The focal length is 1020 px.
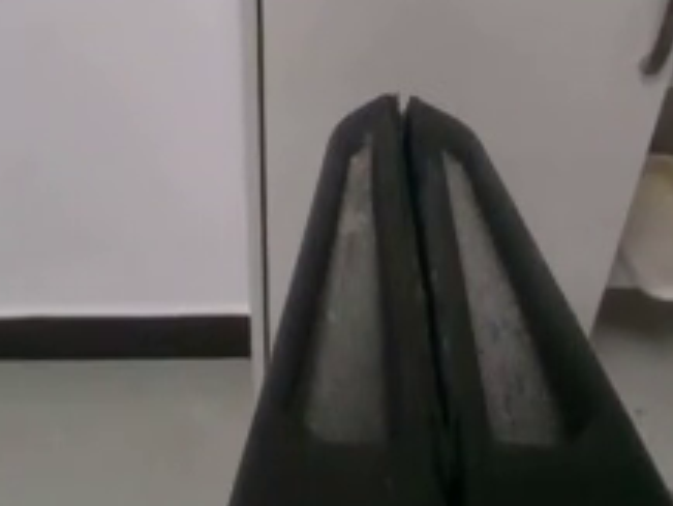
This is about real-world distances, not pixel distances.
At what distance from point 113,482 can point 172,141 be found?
33.6 cm

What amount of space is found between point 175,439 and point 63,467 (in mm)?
107

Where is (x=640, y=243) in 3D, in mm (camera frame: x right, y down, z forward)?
(223, -8, 758)

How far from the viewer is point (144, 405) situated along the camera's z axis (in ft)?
3.362

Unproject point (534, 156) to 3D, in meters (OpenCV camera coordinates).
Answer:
(0.110, -0.054, 0.567)

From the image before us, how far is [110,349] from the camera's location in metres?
1.046

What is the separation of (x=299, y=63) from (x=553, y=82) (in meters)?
0.133

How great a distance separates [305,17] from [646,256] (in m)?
0.380

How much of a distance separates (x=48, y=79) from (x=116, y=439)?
372 mm

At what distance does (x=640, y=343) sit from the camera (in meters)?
0.948

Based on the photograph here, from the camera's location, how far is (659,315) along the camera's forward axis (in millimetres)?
965

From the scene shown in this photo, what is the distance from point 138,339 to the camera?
1038 millimetres

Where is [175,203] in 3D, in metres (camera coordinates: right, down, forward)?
(-0.145, -0.046, 0.918)

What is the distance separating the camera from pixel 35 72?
2.638 ft

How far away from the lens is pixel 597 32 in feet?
1.665

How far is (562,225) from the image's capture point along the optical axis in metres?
0.609

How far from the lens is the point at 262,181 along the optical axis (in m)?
0.556

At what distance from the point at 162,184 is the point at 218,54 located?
0.152 m
